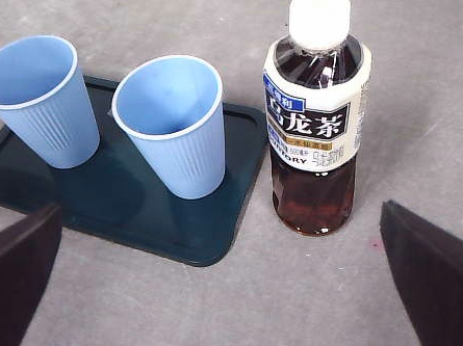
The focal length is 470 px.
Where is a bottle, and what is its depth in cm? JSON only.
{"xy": [317, 68], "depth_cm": 24.7}
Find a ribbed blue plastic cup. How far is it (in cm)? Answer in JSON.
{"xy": [30, 83], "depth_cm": 42.0}
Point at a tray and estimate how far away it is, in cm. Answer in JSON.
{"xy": [113, 200], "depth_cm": 41.4}
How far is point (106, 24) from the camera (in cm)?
57.9
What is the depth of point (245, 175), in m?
0.41
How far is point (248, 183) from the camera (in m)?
0.41
